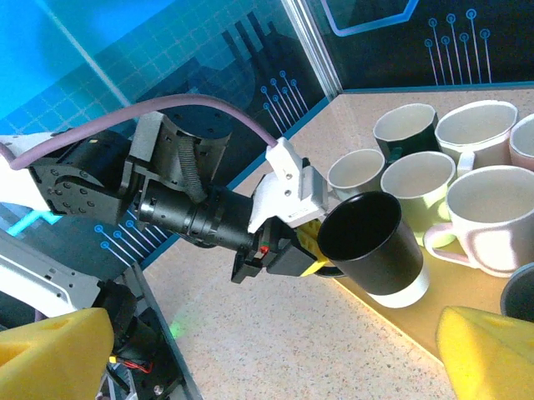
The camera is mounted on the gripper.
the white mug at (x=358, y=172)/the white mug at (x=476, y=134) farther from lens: white mug at (x=358, y=172)
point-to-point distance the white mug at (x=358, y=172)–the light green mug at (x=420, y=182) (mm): 94
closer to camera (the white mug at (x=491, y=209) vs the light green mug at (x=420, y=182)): white mug
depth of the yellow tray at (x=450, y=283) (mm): 371
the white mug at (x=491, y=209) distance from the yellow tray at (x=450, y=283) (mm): 99
